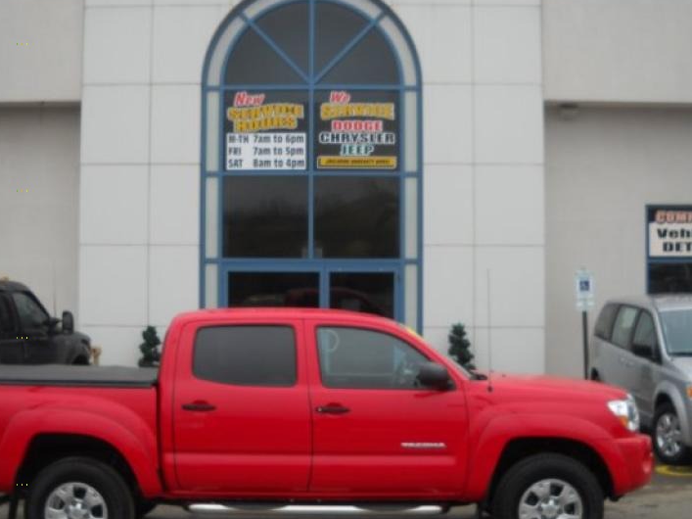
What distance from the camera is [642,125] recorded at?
18.9 m

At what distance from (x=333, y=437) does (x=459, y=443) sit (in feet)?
3.01

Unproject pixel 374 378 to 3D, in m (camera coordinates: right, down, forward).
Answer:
(0.21, 0.88, 7.66)

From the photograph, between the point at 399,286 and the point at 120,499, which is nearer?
the point at 120,499

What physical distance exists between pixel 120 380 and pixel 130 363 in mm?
9933

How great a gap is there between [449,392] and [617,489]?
1434 millimetres

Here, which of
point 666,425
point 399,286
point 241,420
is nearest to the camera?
point 241,420

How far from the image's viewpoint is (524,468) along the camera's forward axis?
24.9ft

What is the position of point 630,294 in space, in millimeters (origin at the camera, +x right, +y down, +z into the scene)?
(5202, 631, 18989)

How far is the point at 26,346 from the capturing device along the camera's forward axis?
40.6ft

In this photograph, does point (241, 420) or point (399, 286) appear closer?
point (241, 420)

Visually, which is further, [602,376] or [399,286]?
[399,286]

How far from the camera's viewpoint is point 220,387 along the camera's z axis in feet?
24.7

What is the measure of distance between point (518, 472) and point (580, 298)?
8.77m

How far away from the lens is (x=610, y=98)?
18.0 metres

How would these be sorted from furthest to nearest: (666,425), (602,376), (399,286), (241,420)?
(399,286) > (602,376) > (666,425) > (241,420)

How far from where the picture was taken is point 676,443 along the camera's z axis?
11.6 meters

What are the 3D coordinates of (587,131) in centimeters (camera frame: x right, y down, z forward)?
(439, -232, 1876)

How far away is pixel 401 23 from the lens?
691 inches

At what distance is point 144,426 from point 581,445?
127 inches

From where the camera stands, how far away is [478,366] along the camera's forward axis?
678 inches

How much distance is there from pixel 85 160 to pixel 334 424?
1120 centimetres

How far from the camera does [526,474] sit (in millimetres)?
7557
